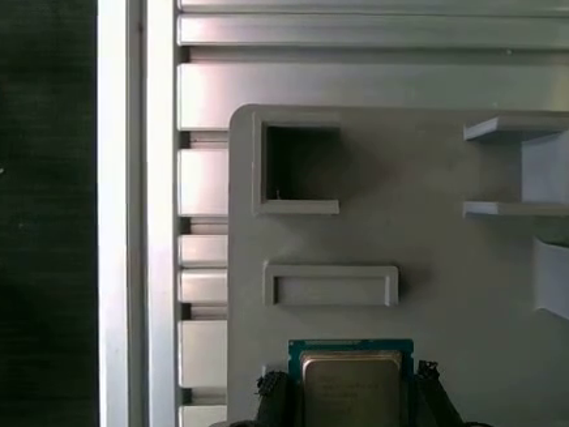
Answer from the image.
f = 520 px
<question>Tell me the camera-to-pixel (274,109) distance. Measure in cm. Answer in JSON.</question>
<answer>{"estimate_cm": 23.7}</answer>
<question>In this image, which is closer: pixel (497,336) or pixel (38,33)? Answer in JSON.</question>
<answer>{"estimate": "pixel (497,336)"}</answer>
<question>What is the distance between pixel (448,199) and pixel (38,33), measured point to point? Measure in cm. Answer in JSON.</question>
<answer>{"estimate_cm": 112.8}</answer>
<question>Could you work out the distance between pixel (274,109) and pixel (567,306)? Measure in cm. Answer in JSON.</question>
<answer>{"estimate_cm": 15.3}</answer>
